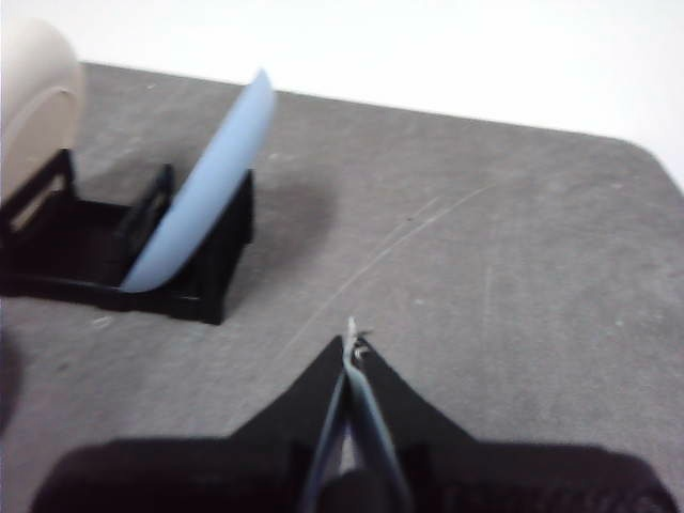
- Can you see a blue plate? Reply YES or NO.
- YES.
